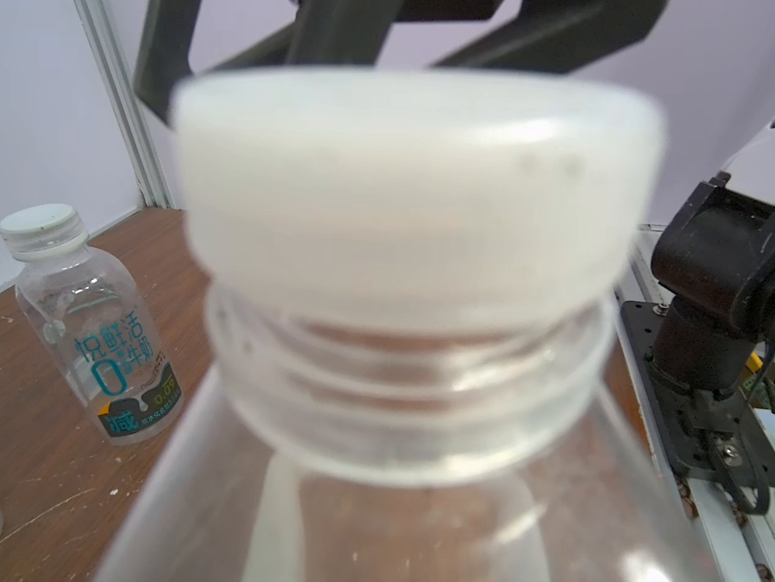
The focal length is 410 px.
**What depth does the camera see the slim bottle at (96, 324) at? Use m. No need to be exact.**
0.26

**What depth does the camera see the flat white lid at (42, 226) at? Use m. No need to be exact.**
0.23

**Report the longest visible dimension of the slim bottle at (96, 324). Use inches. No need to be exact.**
7

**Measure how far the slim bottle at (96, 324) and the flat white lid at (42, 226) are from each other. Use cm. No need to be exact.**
6

